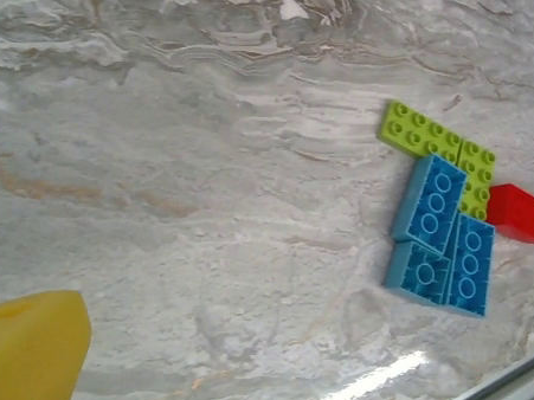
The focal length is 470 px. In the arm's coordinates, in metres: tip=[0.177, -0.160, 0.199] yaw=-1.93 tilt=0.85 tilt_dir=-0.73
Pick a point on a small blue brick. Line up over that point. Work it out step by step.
Small blue brick: pixel (417, 272)
Spot straight below the gripper: (190, 308)
Error right in the picture ≈ 0.137 m
Error up in the picture ≈ 0.022 m
Picture right, in the arm's axes = (cos(yaw), sin(yaw)) = (cos(-1.93), sin(-1.93)) = (-0.352, -0.936)
Picture up, in the arm's axes = (-sin(yaw), cos(yaw)) = (0.936, -0.352)
Move = error right * picture right + error up * picture up = 0.137 * (-0.352, -0.936) + 0.022 * (0.936, -0.352) = (-0.028, -0.136) m
Goal = tip + move = (0.177, -0.160) + (-0.028, -0.136) = (0.149, -0.296) m
Distance to move = sqrt((-0.028)^2 + (-0.136)^2) = 0.139 m
Lined up to begin with (within 0.02 m)? 0.139 >= 0.02, so no
